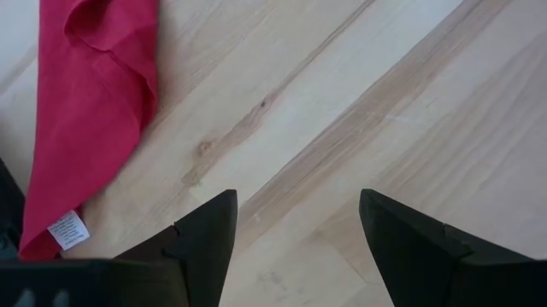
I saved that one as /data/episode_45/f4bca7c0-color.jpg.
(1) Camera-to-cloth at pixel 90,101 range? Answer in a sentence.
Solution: The camera is separated from the cloth at pixel 90,101 by 227 mm.
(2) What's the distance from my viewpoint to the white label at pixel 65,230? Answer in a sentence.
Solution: The distance between the lens and the white label at pixel 65,230 is 232 mm.
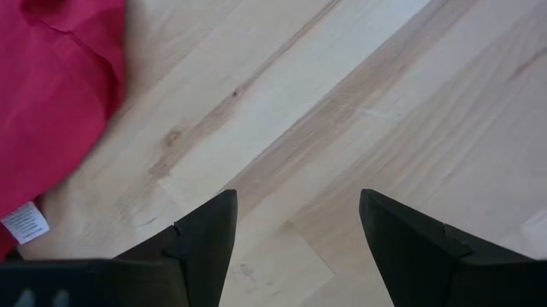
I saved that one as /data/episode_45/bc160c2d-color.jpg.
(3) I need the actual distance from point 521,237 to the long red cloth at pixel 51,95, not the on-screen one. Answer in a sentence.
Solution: As the crow flies, point 521,237 to the long red cloth at pixel 51,95 is 340 mm.
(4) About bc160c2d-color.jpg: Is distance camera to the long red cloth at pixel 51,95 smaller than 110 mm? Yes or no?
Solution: No
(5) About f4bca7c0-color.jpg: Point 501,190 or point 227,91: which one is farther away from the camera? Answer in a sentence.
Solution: Between point 227,91 and point 501,190, the one that lies farther from the camera is point 227,91.
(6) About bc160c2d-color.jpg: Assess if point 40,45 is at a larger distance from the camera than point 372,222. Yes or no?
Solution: Yes
